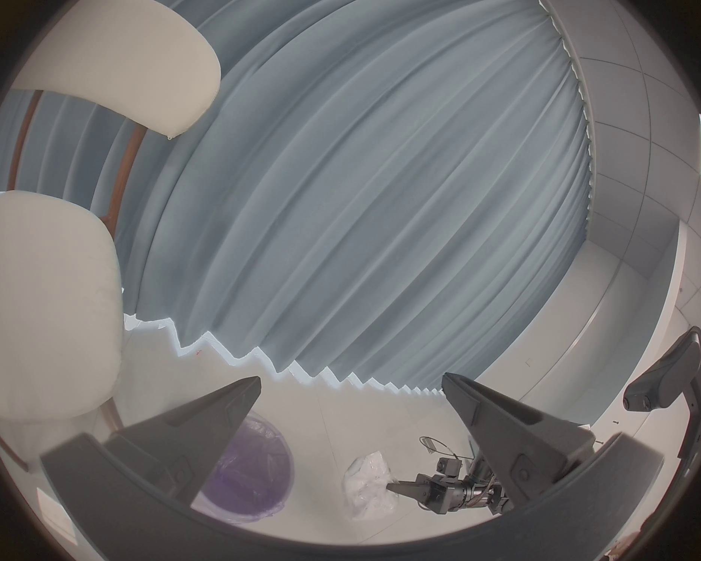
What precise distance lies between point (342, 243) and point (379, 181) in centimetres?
23.6

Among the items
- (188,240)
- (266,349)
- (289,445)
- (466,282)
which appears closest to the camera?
(188,240)

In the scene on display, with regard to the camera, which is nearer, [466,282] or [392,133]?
[392,133]

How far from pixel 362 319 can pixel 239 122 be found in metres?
0.736

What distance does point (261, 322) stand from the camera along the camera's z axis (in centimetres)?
61.1

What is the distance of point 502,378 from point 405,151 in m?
2.584

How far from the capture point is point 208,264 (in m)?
0.450

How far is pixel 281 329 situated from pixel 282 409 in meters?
0.321

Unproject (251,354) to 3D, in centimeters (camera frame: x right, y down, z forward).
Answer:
(-43.0, 32.3, 75.2)

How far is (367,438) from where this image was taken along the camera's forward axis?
0.769 m

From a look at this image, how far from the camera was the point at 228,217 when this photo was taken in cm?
44.6

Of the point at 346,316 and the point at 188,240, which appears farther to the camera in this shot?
the point at 346,316

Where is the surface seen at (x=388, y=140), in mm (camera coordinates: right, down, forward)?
(103, -382, 454)

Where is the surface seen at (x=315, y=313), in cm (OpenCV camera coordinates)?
(-12.8, 12.2, 69.6)

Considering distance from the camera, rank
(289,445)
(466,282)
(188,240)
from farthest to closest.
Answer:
(466,282)
(289,445)
(188,240)

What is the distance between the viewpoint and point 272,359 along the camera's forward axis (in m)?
0.763

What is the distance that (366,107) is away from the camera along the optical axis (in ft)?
1.415

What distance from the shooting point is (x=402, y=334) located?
0.994 m

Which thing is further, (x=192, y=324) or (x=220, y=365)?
(x=220, y=365)

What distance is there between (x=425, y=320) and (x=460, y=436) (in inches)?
54.01

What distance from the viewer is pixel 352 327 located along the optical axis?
777 mm

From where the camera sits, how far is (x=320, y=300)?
27.13 inches

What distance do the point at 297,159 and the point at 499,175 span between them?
29.90 inches
